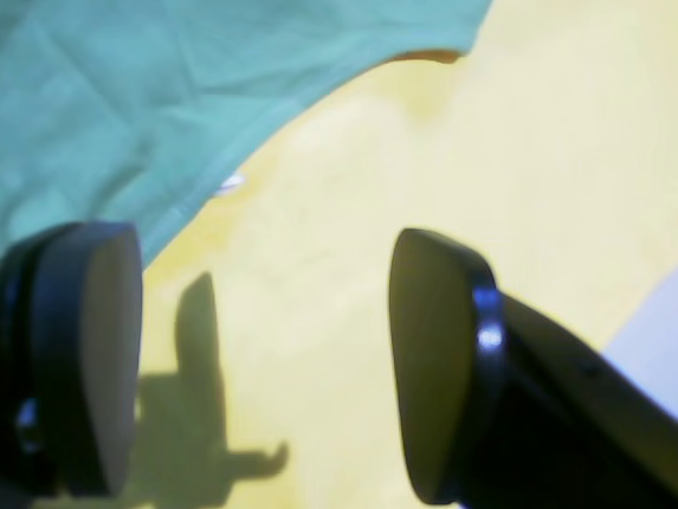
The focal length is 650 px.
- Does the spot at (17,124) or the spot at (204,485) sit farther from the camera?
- the spot at (204,485)
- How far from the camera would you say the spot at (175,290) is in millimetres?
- approximately 229mm
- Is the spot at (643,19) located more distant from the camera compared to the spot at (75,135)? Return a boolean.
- true
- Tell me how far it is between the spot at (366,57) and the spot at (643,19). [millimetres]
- approximately 148mm
